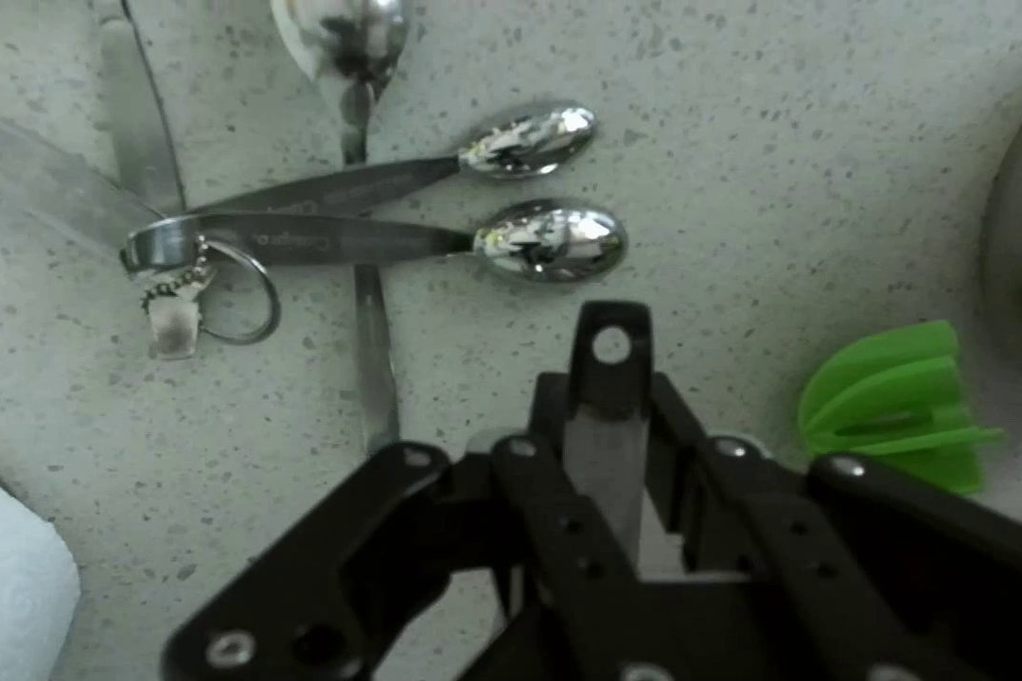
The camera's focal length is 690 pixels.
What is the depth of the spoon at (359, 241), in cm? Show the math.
Physical span ≈ 13.6 cm
Edge pixels: (128, 241), (627, 241)
Apparent span = 627 - 128 = 499 px
Depth = focal length * physical span / apparent span = 690 * 13.6 / 499 = 18.8 cm
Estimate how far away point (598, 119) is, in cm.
19.7
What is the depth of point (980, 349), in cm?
26.9
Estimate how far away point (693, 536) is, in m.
0.103
